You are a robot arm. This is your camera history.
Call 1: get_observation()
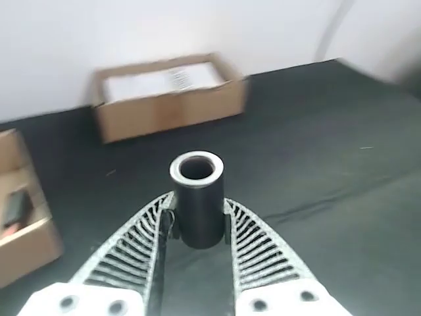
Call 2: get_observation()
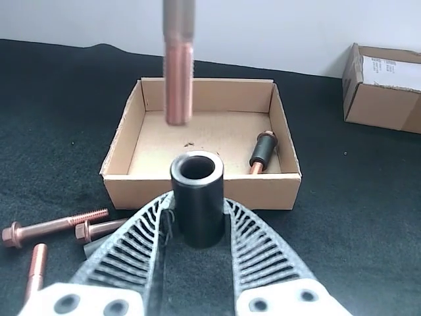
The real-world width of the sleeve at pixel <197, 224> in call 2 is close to 1.9 centimetres.
